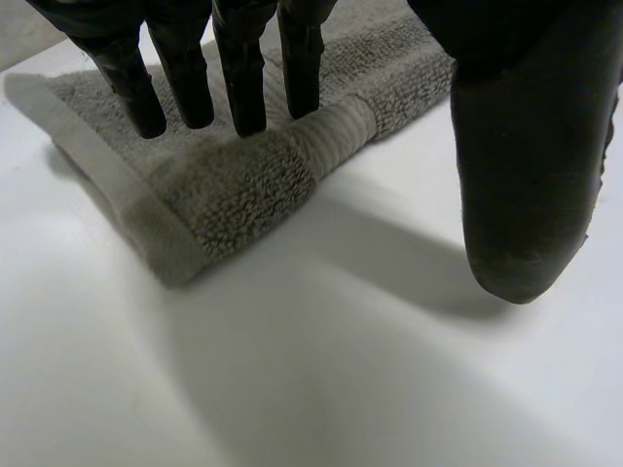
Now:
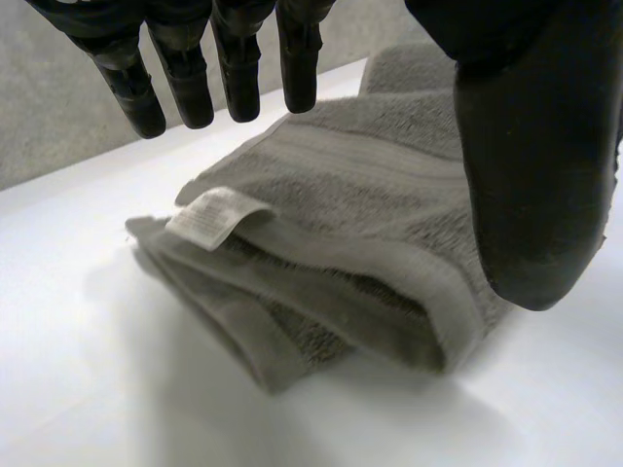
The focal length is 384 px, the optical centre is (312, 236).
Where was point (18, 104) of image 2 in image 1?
out of view
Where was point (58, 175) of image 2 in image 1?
[44, 56]
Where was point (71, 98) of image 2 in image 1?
out of view
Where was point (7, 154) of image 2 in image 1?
out of view
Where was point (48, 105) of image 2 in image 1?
out of view
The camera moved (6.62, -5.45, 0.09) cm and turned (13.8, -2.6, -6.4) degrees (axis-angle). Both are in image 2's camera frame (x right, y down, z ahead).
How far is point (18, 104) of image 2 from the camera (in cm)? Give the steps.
Match in image 1: out of view, so can't triangulate
Depth by eye ~ 54.4 cm
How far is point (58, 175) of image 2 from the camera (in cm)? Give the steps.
Match in image 1: (44, 56)
Lens distortion: small
Corrected for the turn = (44, 56) rotated by (-13.8, 2.6, 6.4) degrees = (104, 138)
Parallax in x = 104 - 58 = 46 px
Pixels from centre = 104 - 312 = -208 px
Depth = (focal length * move right - pixels from centre * move ahead) / parallax = (384 * 6.62 - (-208) * 0.09) / 46 = (2542.08 - (-18.72)) / 46 = 2560.8 / 46 = 55.7 cm
